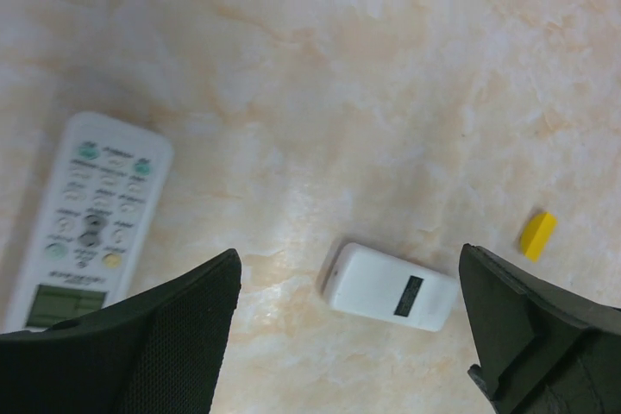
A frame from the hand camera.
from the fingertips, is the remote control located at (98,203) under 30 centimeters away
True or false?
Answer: true
